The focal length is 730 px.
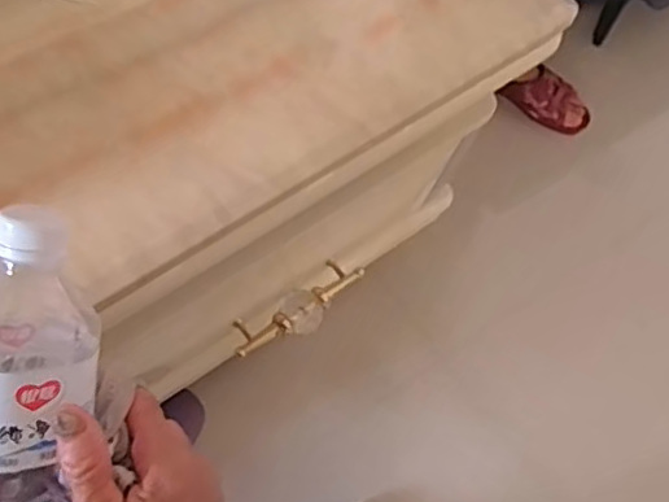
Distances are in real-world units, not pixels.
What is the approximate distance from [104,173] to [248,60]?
0.159m

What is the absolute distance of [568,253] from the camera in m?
1.372

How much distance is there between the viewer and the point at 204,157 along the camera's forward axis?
0.556 m

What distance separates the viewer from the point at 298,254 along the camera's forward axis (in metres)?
0.769

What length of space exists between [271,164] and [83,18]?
0.709 feet

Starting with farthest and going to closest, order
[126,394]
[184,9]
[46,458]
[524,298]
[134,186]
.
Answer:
[524,298]
[184,9]
[134,186]
[126,394]
[46,458]

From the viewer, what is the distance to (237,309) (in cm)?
75.5

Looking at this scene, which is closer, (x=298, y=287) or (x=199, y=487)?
(x=199, y=487)

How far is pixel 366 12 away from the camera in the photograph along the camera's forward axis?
2.138 ft

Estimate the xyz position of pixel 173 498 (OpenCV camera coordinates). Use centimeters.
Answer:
(-7.3, 11.0, 32.0)

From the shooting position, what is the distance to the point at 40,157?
0.534m

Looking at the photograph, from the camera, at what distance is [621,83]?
1.884 metres

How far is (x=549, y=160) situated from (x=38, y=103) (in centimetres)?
160.0

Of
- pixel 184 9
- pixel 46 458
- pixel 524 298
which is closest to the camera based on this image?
pixel 46 458

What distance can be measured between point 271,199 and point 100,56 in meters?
0.194

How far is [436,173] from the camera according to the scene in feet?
2.940

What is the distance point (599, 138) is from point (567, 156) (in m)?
0.083

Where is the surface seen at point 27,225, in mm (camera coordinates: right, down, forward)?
(-130, -11, 291)

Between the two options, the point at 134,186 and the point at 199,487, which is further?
the point at 134,186

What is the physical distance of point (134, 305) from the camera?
0.543m

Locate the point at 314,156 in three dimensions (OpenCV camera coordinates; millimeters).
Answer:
(-19, -75, 579)

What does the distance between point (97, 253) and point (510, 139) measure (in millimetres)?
1576
